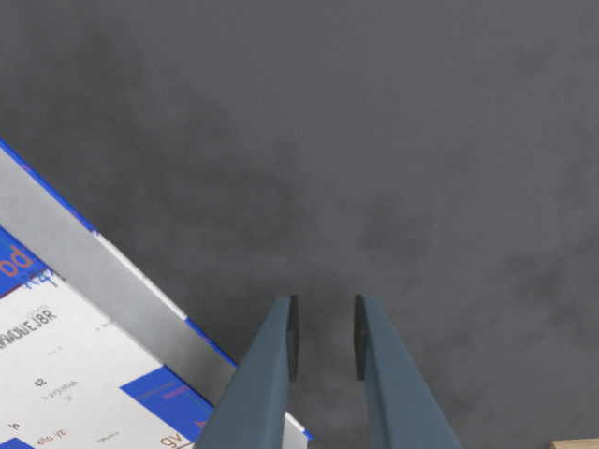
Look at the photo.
Next, the distance between the point at (x=271, y=52) and the book at pixel (x=52, y=317). Use inches. 3.5
Next, the distance between the point at (x=124, y=26) and the point at (x=241, y=239). Use inches. 2.3
Next, the distance between the point at (x=451, y=108) and the point at (x=451, y=239). Use inches. 1.5
Next, the distance between the point at (x=343, y=42) and the point at (x=40, y=91). Use inches. 2.9
Given the point at (x=124, y=26) and the point at (x=241, y=239), return the one farther from the camera. point at (x=241, y=239)
does the book at pixel (x=52, y=317) exceed 6 inches in distance from the camera no
Estimate the distance from the camera to the point at (x=343, y=42). Use inches. 3.2
Depth estimate for the point at (x=451, y=239), please. Use inches. 4.0
